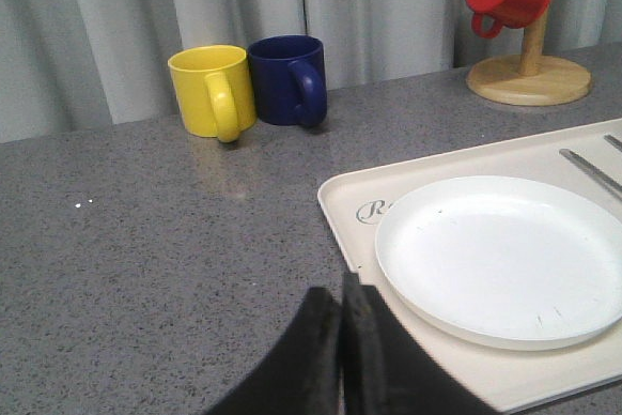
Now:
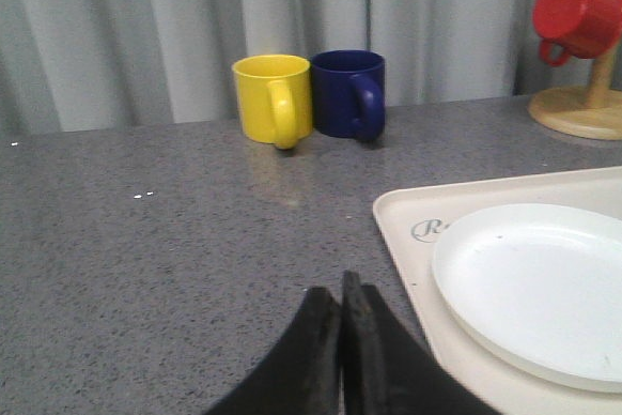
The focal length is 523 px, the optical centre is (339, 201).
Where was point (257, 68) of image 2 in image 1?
[193, 62]
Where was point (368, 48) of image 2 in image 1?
[305, 32]
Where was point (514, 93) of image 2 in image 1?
[453, 66]
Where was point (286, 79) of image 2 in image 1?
[224, 71]
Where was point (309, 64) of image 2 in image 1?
[246, 54]
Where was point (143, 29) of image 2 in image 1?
[69, 30]
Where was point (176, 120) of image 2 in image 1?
[115, 120]
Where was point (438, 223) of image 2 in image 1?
[382, 203]
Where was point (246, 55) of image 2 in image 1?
[181, 48]
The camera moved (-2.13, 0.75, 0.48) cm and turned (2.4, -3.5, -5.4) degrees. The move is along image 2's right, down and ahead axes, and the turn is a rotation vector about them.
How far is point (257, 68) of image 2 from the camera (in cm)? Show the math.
Same point in image 1: (193, 62)
Lens distortion: small
With the camera's turn undone = (193, 62) rotated by (-2.4, 3.5, 5.4) degrees = (240, 76)
Parallax in x = 240 − 257 = -17 px
Pixels from centre = 240 − 339 = -99 px
Depth = (focal length × move right − pixels from centre × move ahead) / parallax = (523 × (-2.13) − (-99) × 0.48) / (-17) = (-1113.99 − (-47.52)) / (-17) = -1066.47 / (-17) = 62.7 cm
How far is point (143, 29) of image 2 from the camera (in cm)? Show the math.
Same point in image 1: (69, 30)
Lens distortion: small
With the camera's turn undone = (69, 30) rotated by (-2.4, 3.5, 5.4) degrees = (127, 36)
Parallax in x = 127 − 143 = -16 px
Pixels from centre = 127 − 339 = -212 px
Depth = (focal length × move right − pixels from centre × move ahead) / parallax = (523 × (-2.13) − (-212) × 0.48) / (-16) = (-1113.99 − (-101.76)) / (-16) = -1012.23 / (-16) = 63.3 cm
